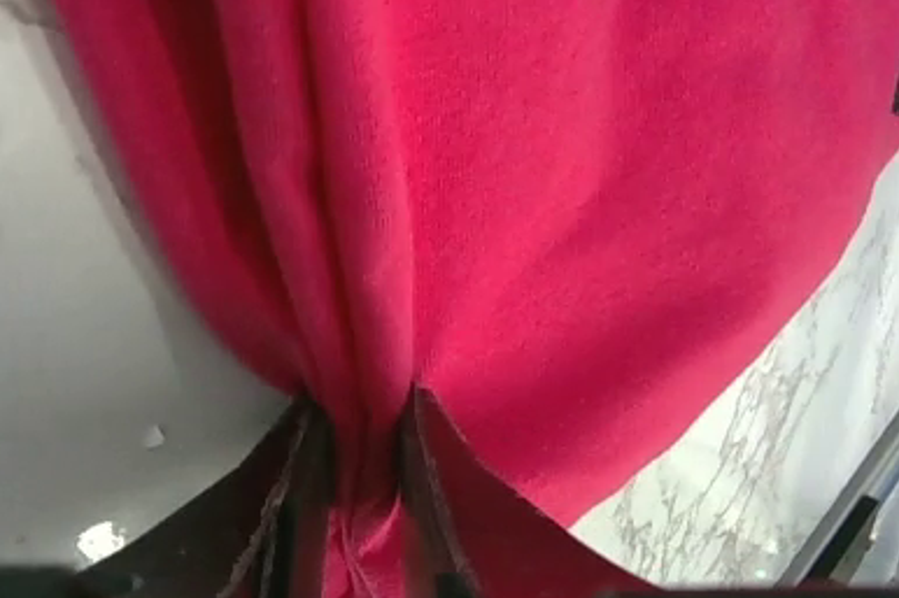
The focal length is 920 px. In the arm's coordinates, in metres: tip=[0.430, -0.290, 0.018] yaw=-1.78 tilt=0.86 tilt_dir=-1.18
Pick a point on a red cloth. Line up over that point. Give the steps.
Red cloth: at (490, 47)
Going straight down, the gripper lands at: (357, 411)
Error right in the picture ≈ 0.023 m
Error up in the picture ≈ 0.056 m
Picture right, in the arm's axes = (cos(yaw), sin(yaw)) = (cos(-1.78), sin(-1.78)) = (-0.208, -0.978)
Picture up, in the arm's axes = (-sin(yaw), cos(yaw)) = (0.978, -0.208)
Move = error right × picture right + error up × picture up = 0.023 × (-0.208, -0.978) + 0.056 × (0.978, -0.208) = (0.050, -0.034) m
New position = tip + move = (0.430, -0.290) + (0.050, -0.034) = (0.480, -0.324) m
Length of the move = √(0.050² + (-0.034)²) = 0.060 m
Lined up already (within 0.02 m)? 0.060 ≥ 0.02, so no
